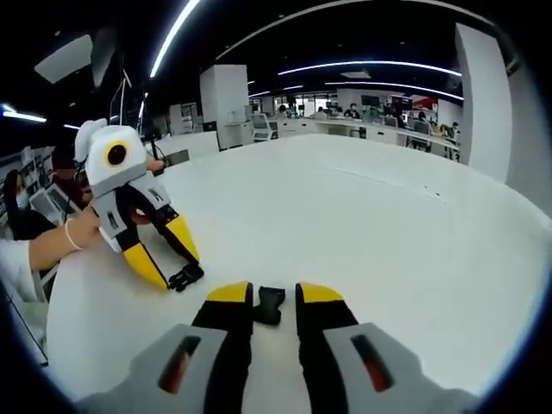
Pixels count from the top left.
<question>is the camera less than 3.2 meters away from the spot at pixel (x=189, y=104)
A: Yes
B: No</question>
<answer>B</answer>
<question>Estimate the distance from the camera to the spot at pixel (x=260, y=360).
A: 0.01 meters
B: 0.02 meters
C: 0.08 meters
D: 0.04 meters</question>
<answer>C</answer>
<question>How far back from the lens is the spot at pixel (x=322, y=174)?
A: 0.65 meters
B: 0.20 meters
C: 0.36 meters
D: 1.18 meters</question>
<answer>C</answer>
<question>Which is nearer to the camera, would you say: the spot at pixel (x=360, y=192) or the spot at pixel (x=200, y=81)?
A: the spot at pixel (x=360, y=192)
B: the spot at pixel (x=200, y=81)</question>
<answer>A</answer>
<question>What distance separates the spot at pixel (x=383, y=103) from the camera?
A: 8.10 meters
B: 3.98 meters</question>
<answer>B</answer>
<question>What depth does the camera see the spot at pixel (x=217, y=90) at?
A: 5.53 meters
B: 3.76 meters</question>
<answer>B</answer>
